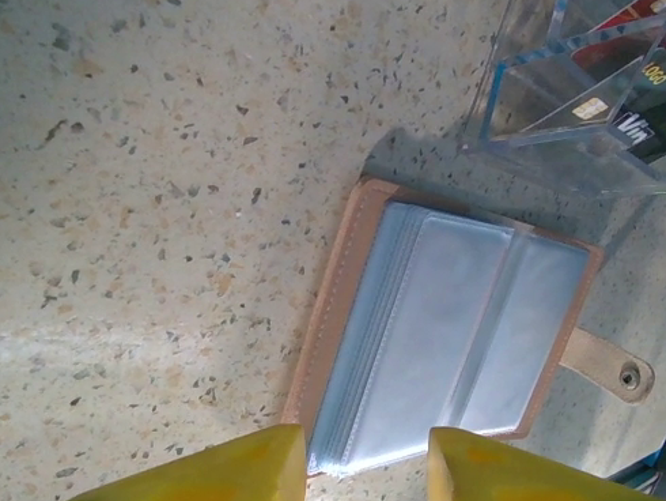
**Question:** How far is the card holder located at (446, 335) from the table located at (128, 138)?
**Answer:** Around 12.6 cm

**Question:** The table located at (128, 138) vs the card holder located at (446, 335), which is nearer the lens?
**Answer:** The table

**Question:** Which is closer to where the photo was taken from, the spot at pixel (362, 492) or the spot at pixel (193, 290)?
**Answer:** The spot at pixel (193, 290)

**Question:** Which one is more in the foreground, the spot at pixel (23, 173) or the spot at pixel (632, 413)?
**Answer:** The spot at pixel (23, 173)

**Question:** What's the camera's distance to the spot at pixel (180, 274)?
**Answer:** Around 13.1 cm

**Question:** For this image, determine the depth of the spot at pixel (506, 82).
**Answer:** Around 18.4 cm

